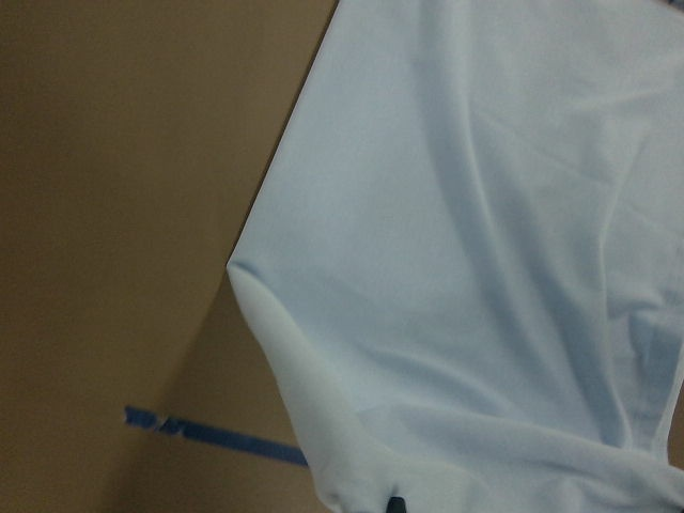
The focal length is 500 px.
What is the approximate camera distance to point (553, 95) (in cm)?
35.9

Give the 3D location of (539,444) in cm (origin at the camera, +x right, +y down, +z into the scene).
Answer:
(13.6, 12.8, 34.4)

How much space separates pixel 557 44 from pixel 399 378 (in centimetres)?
26.5

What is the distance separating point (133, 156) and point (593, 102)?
1.061 feet

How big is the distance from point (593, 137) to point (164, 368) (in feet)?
1.110

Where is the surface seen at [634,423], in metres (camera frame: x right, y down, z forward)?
(0.218, 0.123, 0.370)

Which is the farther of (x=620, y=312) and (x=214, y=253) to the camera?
(x=620, y=312)

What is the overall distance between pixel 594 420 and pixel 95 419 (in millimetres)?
337

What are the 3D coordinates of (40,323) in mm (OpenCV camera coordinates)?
(-173, 37, 283)

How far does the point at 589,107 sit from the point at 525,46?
66 mm

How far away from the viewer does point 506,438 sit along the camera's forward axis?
339 millimetres

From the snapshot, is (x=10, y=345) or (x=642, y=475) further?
(x=642, y=475)

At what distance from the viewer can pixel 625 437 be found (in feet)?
1.207

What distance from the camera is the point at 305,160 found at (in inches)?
12.56

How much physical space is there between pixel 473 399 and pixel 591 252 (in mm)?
139

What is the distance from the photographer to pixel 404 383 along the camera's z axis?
1.079 ft

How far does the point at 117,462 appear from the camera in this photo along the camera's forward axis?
0.290 meters

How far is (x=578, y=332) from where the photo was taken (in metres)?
0.360

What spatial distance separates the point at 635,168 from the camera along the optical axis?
0.373 meters

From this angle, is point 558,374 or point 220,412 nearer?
point 220,412

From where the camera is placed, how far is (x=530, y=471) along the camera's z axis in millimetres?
344

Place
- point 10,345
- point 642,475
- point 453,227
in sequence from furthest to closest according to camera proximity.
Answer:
point 642,475 → point 453,227 → point 10,345

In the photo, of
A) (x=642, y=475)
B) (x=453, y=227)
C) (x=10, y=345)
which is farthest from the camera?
(x=642, y=475)
